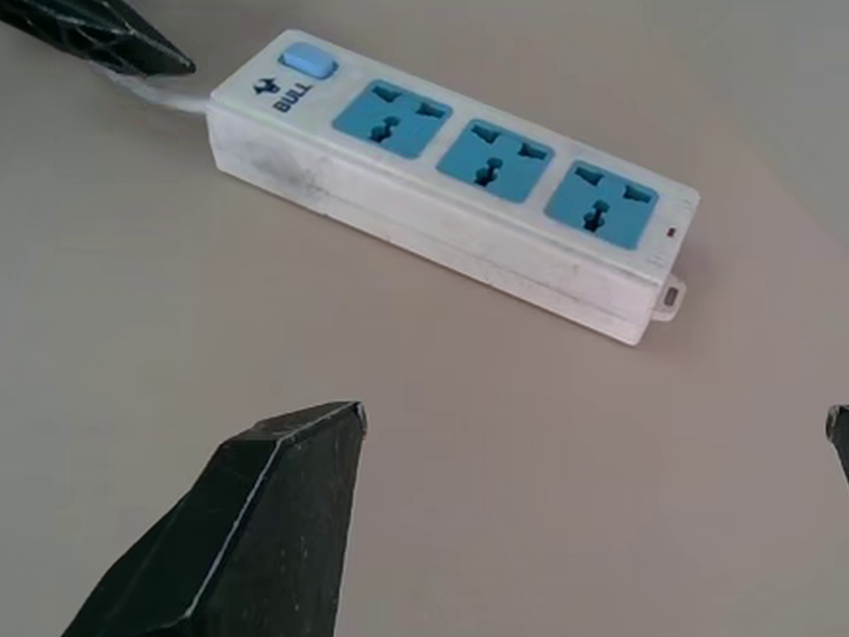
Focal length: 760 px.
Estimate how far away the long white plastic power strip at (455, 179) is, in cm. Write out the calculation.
Real size ~ 17.8 cm
Edge pixels: (226, 82), (670, 270)
Size in pixels = sqrt((670 - 226)**2 + (270 - 82)**2) = 482 px
Distance from the camera = focal length * real size / size in pixels = 760 * 17.8 / 482 = 28.1 cm
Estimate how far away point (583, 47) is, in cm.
40.2
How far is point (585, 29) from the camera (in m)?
0.41
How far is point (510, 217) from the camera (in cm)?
27.1
